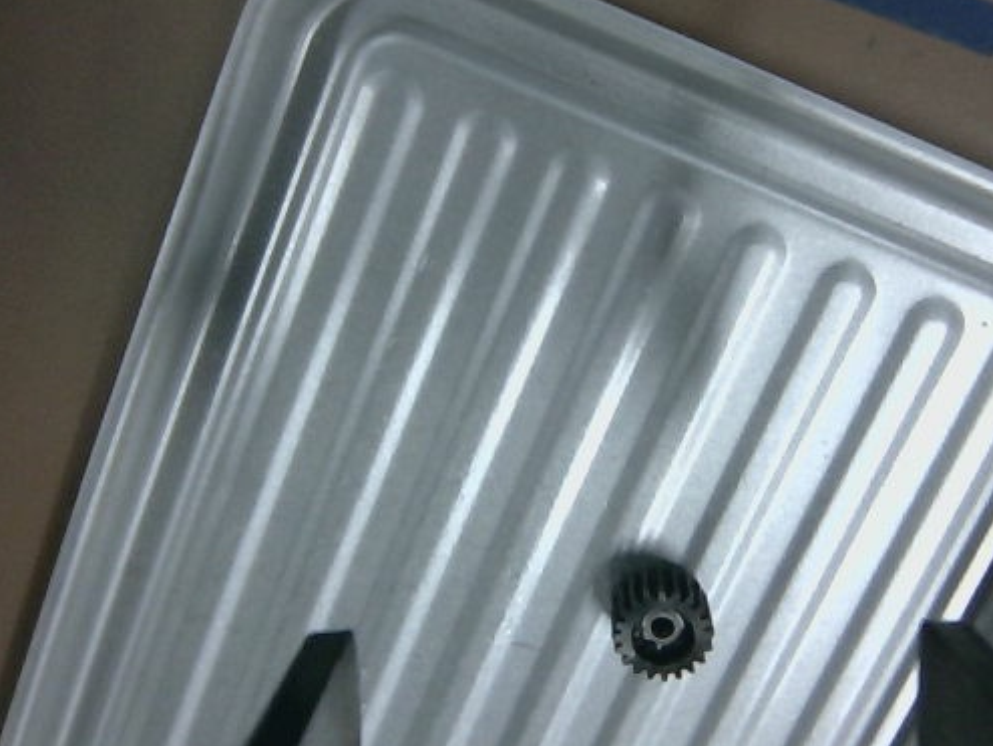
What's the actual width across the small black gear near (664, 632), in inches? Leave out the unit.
0.8
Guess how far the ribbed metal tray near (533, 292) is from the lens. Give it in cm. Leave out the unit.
19.1
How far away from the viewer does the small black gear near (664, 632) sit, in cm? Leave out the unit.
19.7
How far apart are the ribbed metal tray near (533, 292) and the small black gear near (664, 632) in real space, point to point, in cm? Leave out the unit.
7.7
